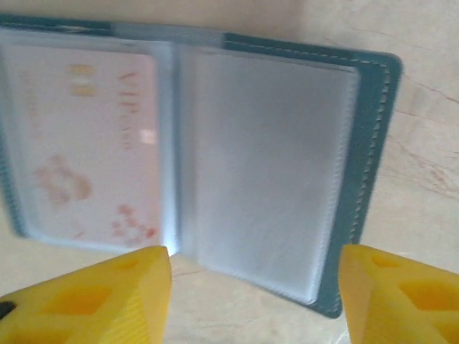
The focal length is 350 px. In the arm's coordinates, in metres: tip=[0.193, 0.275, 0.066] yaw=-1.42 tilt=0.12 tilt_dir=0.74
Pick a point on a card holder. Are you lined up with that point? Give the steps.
Card holder: at (226, 148)
Spot straight below the gripper: (260, 195)
Gap right in the picture ≈ -0.012 m
Gap up in the picture ≈ 0.017 m
Picture right, in the arm's axes = (cos(yaw), sin(yaw)) = (cos(-1.42), sin(-1.42)) = (0.150, -0.989)
Picture up, in the arm's axes = (-sin(yaw), cos(yaw)) = (0.989, 0.150)
Move = gap right × picture right + gap up × picture up = -0.012 × (0.150, -0.989) + 0.017 × (0.989, 0.150) = (0.015, 0.014) m
Goal = tip + move = (0.193, 0.275) + (0.015, 0.014) = (0.208, 0.289) m
Distance to move = √(0.015² + 0.014²) = 0.021 m
Lined up (within 0.02 m)? 0.021 ≥ 0.02, so no
